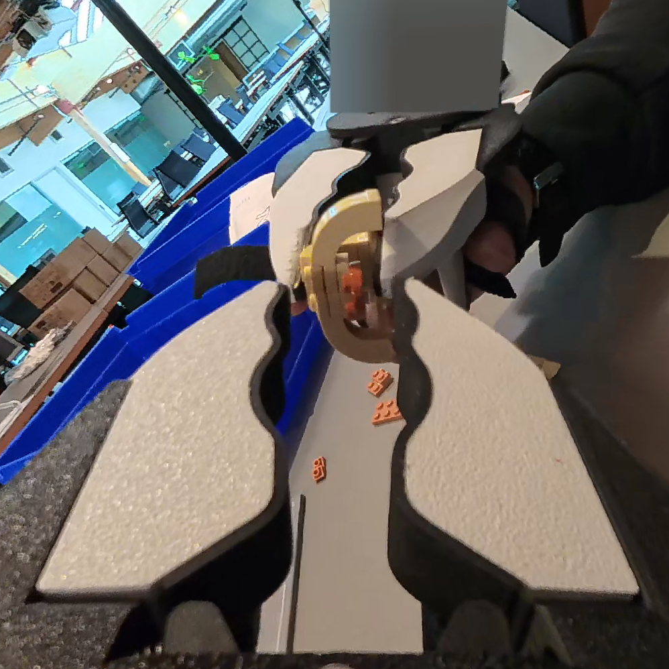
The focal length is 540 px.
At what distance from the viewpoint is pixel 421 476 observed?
0.076 metres

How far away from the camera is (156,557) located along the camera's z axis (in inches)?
2.59

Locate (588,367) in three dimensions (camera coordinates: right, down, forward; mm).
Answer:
(124, 16, 260)

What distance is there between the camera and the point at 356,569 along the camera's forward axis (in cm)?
27.0

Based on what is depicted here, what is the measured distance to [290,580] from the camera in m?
0.291

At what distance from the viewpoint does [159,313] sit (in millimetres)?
592

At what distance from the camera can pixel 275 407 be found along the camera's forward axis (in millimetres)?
106

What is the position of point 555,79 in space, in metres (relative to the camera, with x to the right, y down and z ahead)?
(0.132, -0.151, 0.316)

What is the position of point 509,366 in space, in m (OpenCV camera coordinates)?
(0.032, 0.006, 0.097)

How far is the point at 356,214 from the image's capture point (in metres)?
0.137

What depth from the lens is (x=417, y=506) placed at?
71 millimetres

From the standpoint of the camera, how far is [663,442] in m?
0.210
